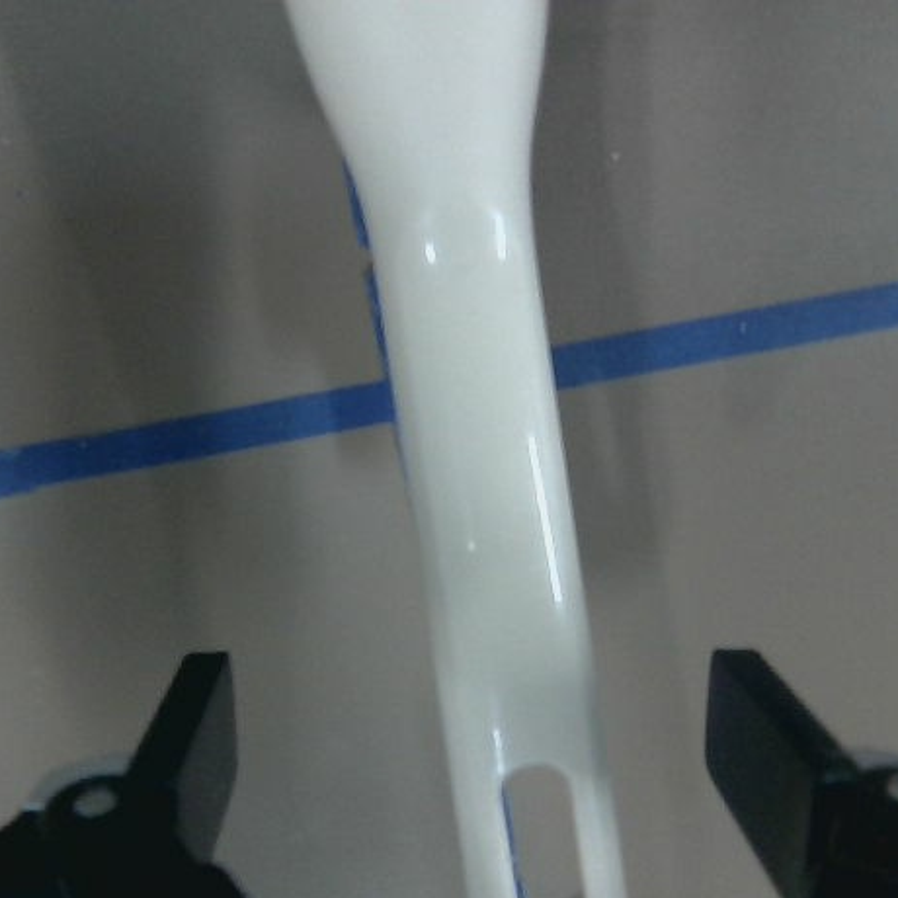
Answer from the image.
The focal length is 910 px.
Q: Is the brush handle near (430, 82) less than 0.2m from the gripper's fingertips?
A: yes
